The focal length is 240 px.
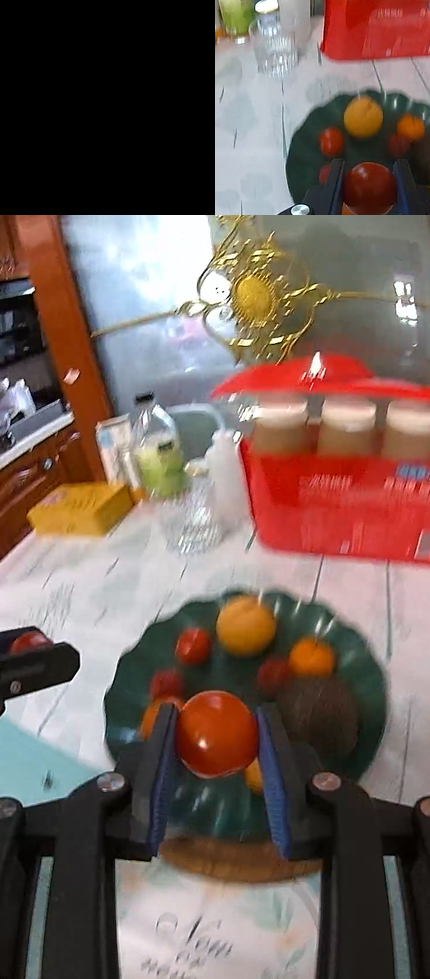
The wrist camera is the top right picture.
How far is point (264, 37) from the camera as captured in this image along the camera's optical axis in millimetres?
357

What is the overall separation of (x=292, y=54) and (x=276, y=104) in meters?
0.096

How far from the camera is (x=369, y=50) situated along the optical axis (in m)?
0.414

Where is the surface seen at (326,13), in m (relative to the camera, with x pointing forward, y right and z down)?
(0.358, 0.003, -0.150)

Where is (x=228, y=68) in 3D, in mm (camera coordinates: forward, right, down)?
(433, -186, -74)

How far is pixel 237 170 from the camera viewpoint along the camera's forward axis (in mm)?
303

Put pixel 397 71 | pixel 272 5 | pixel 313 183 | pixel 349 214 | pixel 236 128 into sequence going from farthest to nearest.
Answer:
1. pixel 272 5
2. pixel 397 71
3. pixel 236 128
4. pixel 313 183
5. pixel 349 214

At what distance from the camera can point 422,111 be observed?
33.1 cm

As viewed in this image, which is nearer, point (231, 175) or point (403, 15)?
point (231, 175)

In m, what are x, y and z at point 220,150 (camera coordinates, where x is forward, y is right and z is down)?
(0.321, -0.152, 0.062)

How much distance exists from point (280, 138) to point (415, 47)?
0.983 feet

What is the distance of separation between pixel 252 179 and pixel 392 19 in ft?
1.044

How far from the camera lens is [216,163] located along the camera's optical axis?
1.011 feet

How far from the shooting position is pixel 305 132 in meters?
0.312

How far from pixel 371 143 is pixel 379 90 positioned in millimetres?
111

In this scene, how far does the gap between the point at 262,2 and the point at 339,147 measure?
0.361m

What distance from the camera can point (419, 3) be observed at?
1.088 ft

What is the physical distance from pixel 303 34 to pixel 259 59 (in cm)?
12.3

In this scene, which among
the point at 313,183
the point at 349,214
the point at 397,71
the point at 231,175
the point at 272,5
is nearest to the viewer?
the point at 349,214

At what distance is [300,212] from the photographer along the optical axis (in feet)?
0.265

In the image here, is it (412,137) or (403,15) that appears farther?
(403,15)

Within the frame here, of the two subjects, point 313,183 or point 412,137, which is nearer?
point 313,183

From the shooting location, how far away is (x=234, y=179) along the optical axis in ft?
0.964
